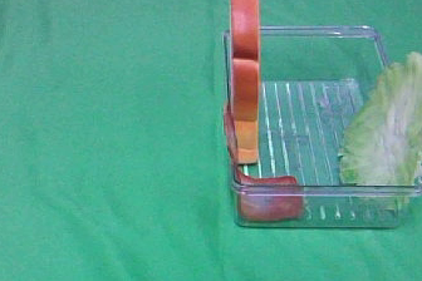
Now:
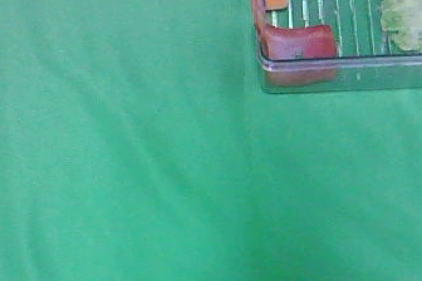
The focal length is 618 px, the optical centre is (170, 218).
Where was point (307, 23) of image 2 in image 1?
[274, 174]
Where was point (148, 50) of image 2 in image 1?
[132, 190]
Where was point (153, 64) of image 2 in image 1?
[136, 200]
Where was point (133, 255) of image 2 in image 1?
out of view
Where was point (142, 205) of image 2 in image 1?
out of view
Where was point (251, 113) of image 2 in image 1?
[226, 242]
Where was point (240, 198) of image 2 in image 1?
out of view
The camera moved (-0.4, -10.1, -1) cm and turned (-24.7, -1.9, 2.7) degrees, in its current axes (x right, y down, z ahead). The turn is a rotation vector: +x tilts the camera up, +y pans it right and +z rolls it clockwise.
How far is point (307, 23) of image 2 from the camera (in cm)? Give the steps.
Same point in image 1: (274, 174)
Lens distortion: small
With the camera's turn undone = (274, 174) rotated by (24.7, 1.9, -2.7) degrees = (302, -129)
Shift in y = -129 − 23 = -152 px
Pixels from centre = -129 − 218 = -347 px
Depth = (focal length × move down − pixels from centre × move ahead) ÷ shift = (618 × (-10.1) − (-347) × (-1)) ÷ (-152) = (-6241.8 − 347) ÷ (-152) = -6588.8 ÷ (-152) = 43.3 cm
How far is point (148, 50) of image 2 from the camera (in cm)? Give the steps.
Same point in image 1: (132, 190)
Lens distortion: small
With the camera's turn undone = (132, 190) rotated by (24.7, 1.9, -2.7) degrees = (141, -99)
Shift in y = -99 − 50 = -149 px
Pixels from centre = -99 − 218 = -317 px
Depth = (focal length × move down − pixels from centre × move ahead) ÷ shift = (618 × (-10.1) − (-317) × (-1)) ÷ (-149) = (-6241.8 − 317) ÷ (-149) = -6558.8 ÷ (-149) = 44.0 cm
